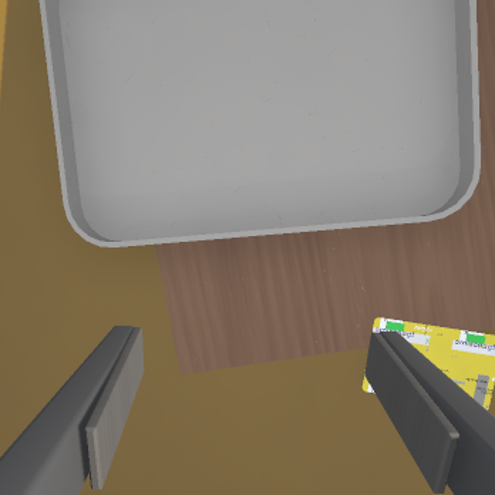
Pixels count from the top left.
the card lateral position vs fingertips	0.147m to the right
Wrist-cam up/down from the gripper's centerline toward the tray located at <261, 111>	up
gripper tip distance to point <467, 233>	0.215m
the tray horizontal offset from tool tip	0.015m to the right
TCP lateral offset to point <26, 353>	0.163m to the left
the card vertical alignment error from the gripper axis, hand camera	0.083m down
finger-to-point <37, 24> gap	0.292m
